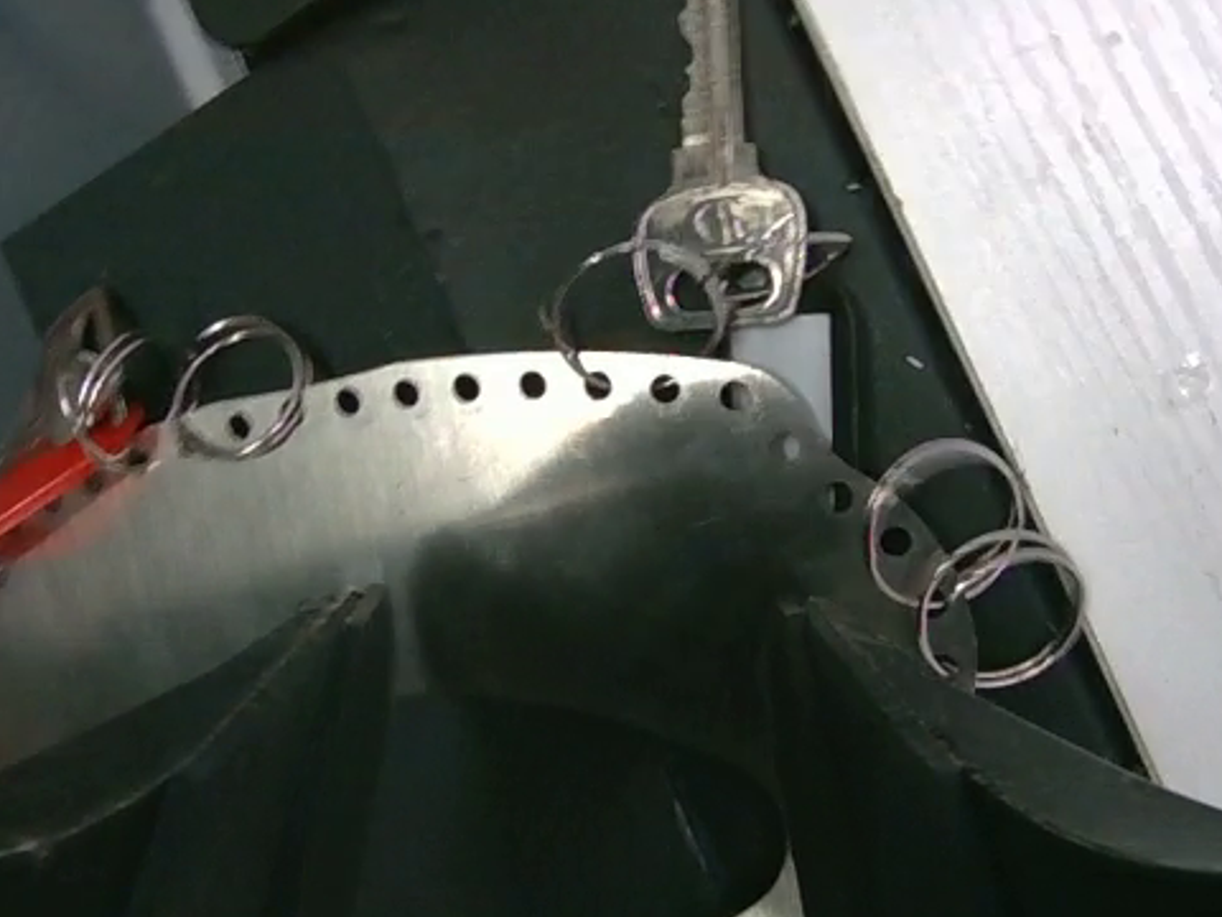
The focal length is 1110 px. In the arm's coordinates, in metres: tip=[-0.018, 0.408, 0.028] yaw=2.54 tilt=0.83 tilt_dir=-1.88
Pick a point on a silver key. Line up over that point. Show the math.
Silver key: at (731, 217)
Where the gripper would land: (606, 595)
Gap right in the picture ≈ 0.018 m
Gap up in the picture ≈ 0.053 m
Picture right, in the arm's axes = (cos(yaw), sin(yaw)) = (cos(2.54), sin(2.54)) = (-0.824, 0.566)
Picture up, in the arm's axes = (-sin(yaw), cos(yaw)) = (-0.566, -0.824)
Move = gap right × picture right + gap up × picture up = 0.018 × (-0.824, 0.566) + 0.053 × (-0.566, -0.824) = (-0.045, -0.033) m
Goal = tip + move = (-0.018, 0.408) + (-0.045, -0.033) = (-0.063, 0.375) m
Distance to move = √((-0.045)² + (-0.033)²) = 0.056 m
Lined up before moving (within 0.02 m)? 0.056 ≥ 0.02, so no
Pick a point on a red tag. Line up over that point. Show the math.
Red tag: at (49, 472)
Where the gripper would land: (606, 595)
Gap right in the picture ≈ -0.090 m
Gap up in the picture ≈ 0.017 m
Picture right, in the arm's axes = (cos(yaw), sin(yaw)) = (cos(2.54), sin(2.54)) = (-0.824, 0.566)
Picture up, in the arm's axes = (-sin(yaw), cos(yaw)) = (-0.566, -0.824)
Move = gap right × picture right + gap up × picture up = -0.090 × (-0.824, 0.566) + 0.017 × (-0.566, -0.824) = (0.065, -0.065) m
Goal = tip + move = (-0.018, 0.408) + (0.065, -0.065) = (0.047, 0.343) m
Distance to move = √(0.065² + (-0.065)²) = 0.092 m
Lined up before moving (within 0.02 m)? 0.092 ≥ 0.02, so no
